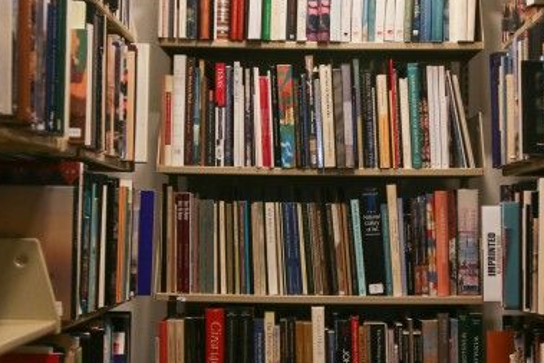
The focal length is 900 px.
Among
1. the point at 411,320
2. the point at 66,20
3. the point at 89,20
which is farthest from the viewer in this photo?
the point at 411,320

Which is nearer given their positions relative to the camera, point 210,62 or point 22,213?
point 22,213

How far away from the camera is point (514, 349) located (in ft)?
8.10

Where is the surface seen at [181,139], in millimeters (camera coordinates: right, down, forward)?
(-280, -130, 2811)

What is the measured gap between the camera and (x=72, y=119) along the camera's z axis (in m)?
1.91

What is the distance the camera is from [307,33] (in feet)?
9.24

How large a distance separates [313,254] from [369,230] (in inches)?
7.5

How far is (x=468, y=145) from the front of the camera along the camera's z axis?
280 cm

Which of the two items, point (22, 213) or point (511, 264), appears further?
point (511, 264)

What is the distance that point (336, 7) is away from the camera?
2.82 m

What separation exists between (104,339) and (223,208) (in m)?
0.66

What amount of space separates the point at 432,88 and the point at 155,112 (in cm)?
97

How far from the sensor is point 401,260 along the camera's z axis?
110 inches

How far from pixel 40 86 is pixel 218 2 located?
1.26 meters

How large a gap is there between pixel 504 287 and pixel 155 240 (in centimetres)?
105

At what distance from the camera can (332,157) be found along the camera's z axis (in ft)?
9.12

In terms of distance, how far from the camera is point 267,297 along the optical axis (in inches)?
109

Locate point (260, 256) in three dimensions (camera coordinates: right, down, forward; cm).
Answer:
(-3, 23, 281)

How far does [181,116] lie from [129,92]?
11.5 inches

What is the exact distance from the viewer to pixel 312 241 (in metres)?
2.80

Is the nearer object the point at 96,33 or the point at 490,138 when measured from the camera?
the point at 96,33

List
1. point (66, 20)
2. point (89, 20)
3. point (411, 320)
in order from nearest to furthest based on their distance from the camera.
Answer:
point (66, 20) < point (89, 20) < point (411, 320)

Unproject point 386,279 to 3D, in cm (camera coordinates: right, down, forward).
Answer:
(36, 30, 279)
